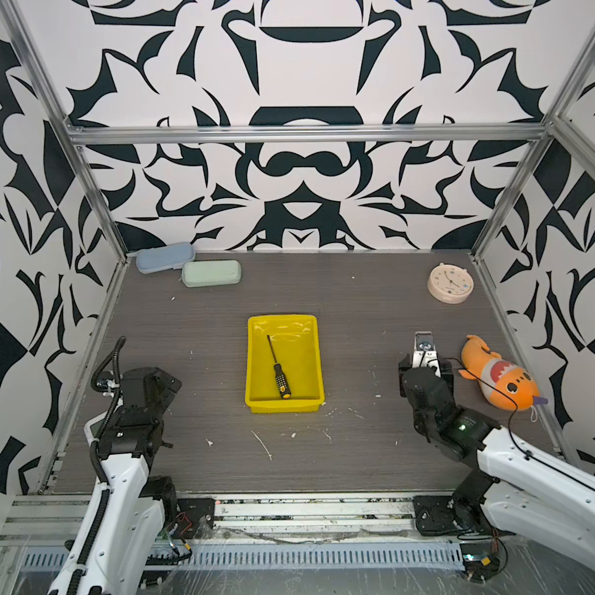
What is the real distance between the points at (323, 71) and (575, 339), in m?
0.85
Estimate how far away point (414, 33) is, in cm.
79.7
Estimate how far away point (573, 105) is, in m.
0.88
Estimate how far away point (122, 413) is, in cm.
63.2
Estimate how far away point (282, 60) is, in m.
0.84
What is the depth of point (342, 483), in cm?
79.8
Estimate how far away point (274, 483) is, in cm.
80.0
